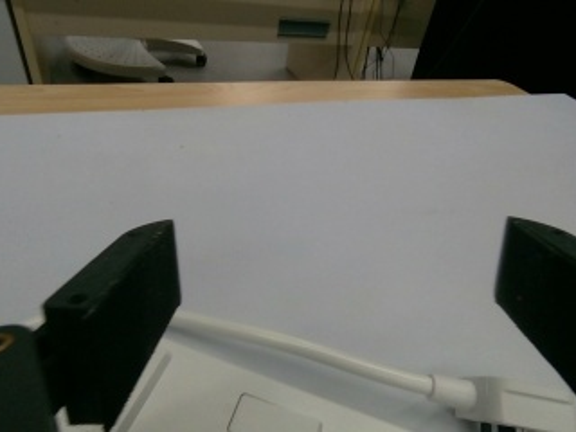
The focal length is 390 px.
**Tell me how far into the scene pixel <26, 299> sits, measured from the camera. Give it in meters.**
roughly 0.177 meters

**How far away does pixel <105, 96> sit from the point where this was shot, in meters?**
roughly 0.361 meters

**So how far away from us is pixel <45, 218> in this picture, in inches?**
roughly 8.5 inches

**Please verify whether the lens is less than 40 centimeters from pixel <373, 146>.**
yes

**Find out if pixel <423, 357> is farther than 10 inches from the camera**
no

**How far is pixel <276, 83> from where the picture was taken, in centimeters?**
roughly 44.5 centimeters

